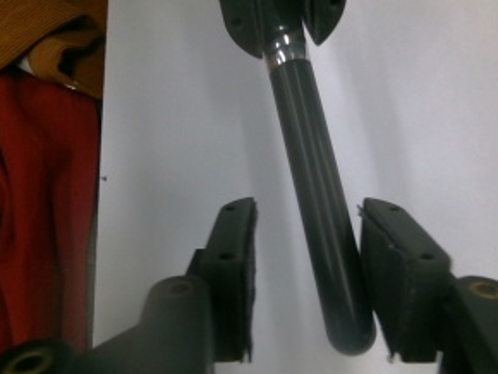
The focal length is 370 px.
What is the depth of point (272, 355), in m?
0.146
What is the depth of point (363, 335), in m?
0.077
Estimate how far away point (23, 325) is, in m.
0.189
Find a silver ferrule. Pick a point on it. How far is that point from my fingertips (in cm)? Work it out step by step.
Where the fingertips would meet: at (305, 226), depth ≈ 11.2 cm
Silver ferrule: at (287, 47), depth ≈ 9.7 cm
Ahead = object depth − fingertip depth = 9.7 − 11.2 = -1.5 cm
Right of the fingertips ≈ -0.6 cm
Down from the fingertips ≈ -4.8 cm
Distance = √(ahead² + right² + down²) = √((-1.5)² + (-0.6)² + (-4.8)²) = 5.1 cm
